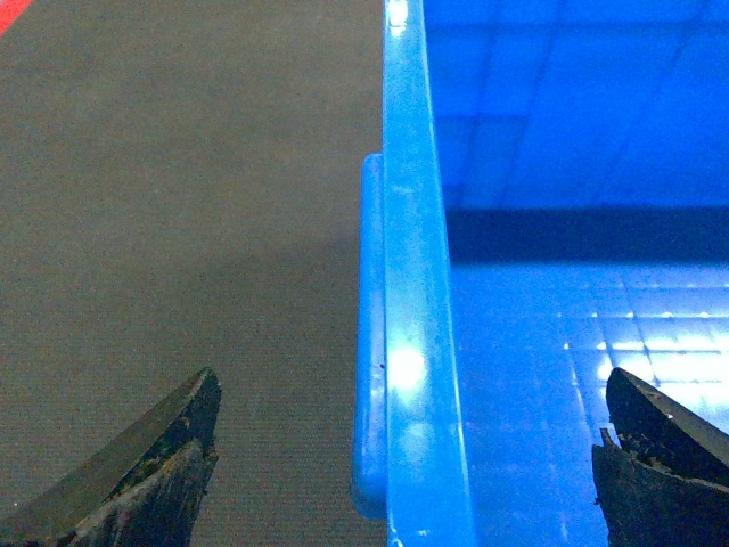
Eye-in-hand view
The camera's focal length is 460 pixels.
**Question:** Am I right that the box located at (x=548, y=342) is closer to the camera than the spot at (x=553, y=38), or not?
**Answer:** No.

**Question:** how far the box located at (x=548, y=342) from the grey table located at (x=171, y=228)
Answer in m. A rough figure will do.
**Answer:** It comes to 0.27 metres.

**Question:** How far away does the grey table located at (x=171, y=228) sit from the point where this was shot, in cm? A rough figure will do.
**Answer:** It's about 34 centimetres away.

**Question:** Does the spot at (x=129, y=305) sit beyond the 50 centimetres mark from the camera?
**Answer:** No.

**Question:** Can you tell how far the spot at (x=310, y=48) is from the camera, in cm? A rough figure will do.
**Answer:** 49 centimetres or so.

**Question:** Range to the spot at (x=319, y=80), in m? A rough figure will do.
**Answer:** Roughly 0.46 metres from the viewpoint.

